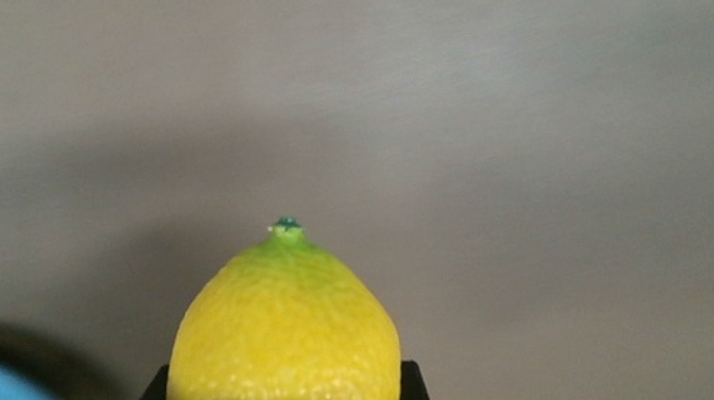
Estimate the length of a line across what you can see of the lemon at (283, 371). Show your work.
Physical size ≈ 5.2 cm
Edges: (169, 371), (399, 371)
Size in pixels = 399 - 169 = 230 px
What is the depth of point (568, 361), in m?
0.29
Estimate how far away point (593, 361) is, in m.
0.29
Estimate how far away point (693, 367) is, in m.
0.30
